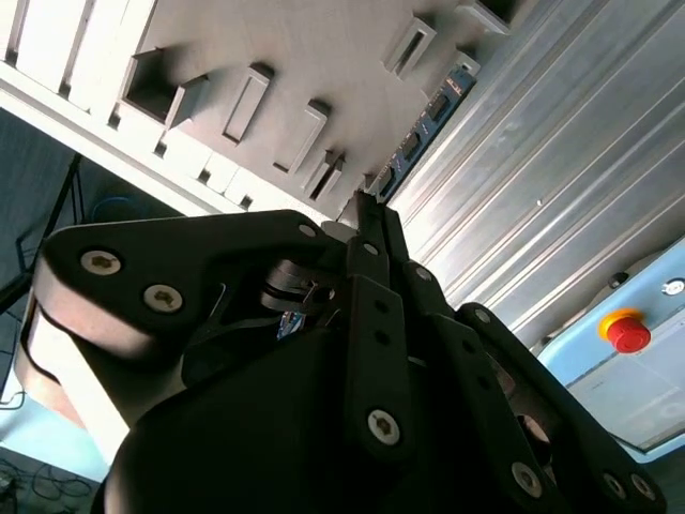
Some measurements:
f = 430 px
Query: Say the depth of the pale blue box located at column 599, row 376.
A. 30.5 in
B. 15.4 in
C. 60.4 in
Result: B.
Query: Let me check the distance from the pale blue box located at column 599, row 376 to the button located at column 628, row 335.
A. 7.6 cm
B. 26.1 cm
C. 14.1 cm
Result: A.
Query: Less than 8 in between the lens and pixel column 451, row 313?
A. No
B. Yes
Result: B.
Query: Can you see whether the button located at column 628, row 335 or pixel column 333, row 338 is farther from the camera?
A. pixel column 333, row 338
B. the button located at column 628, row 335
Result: B.
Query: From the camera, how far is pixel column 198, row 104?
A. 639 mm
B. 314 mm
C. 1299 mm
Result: B.
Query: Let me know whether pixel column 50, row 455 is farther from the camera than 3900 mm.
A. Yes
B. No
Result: B.
